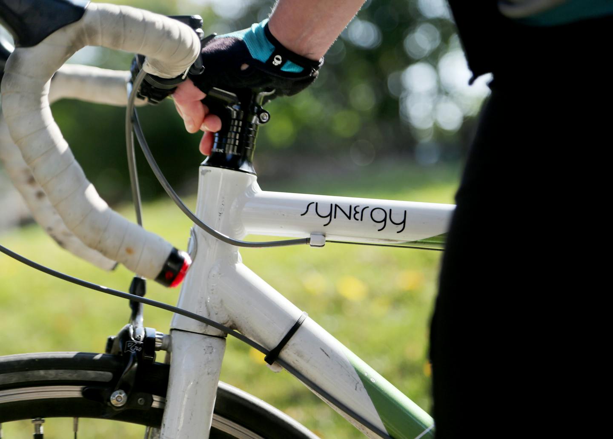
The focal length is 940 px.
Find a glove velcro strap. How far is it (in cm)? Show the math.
Location: (288, 56)
Edge pixels: (264, 34), (316, 70)
Apparent span = sqrt((316 - 264)^2 + (70 - 34)^2) = 63 px
True span: about 5.1 cm
Distance = focal length * true span / apparent span = 940 * 5.1 / 63 = 76.1 cm
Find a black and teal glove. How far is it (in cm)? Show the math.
Location: (257, 62)
Edge pixels: (201, 57), (317, 69)
Apparent span = sqrt((317 - 201)^2 + (69 - 57)^2) = 117 px
True span: about 9.3 cm
Distance = focal length * true span / apparent span = 940 * 9.3 / 117 = 74.7 cm
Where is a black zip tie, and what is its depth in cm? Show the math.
Location: (284, 340)
Edge pixels: (267, 362), (306, 313)
Apparent span = sqrt((306 - 267)^2 + (362 - 313)^2) = 63 px
True span: about 5.1 cm
Distance = focal length * true span / apparent span = 940 * 5.1 / 63 = 76.1 cm
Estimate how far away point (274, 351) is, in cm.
75.2
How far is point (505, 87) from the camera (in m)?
0.601
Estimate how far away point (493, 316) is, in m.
0.593
